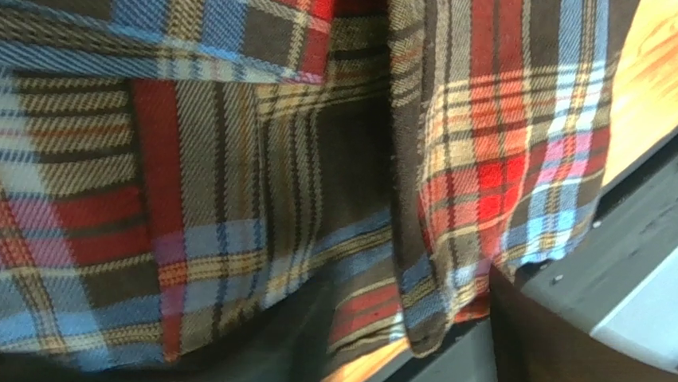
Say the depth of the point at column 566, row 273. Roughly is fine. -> 0.28 metres
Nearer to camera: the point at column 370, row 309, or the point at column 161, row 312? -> The point at column 161, row 312
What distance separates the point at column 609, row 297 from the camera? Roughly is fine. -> 0.34 metres
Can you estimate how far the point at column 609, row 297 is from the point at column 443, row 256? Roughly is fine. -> 0.25 metres
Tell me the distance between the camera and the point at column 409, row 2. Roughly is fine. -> 0.12 metres
